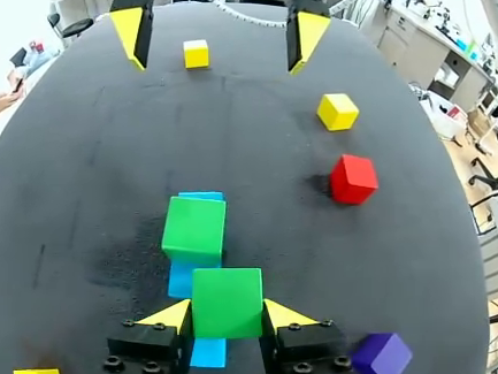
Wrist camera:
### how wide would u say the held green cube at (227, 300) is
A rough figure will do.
3 cm

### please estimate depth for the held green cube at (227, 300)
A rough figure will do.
10 cm

